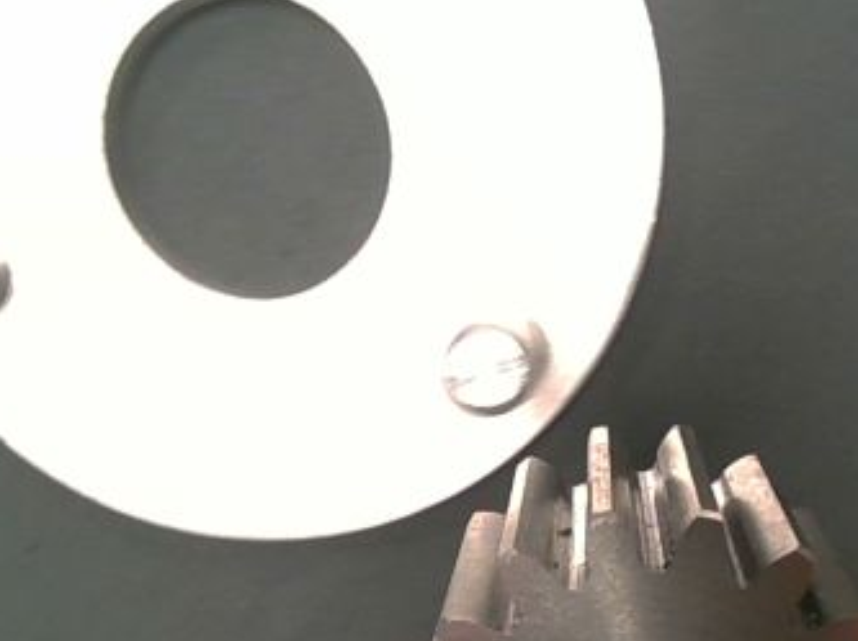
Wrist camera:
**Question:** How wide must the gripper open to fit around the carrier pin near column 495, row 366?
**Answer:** roughly 1.4cm

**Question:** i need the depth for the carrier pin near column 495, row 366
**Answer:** roughly 16.2cm

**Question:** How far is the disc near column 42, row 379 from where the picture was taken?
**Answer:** roughly 17.1cm

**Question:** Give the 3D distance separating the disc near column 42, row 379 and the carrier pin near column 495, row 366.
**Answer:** roughly 8.0cm

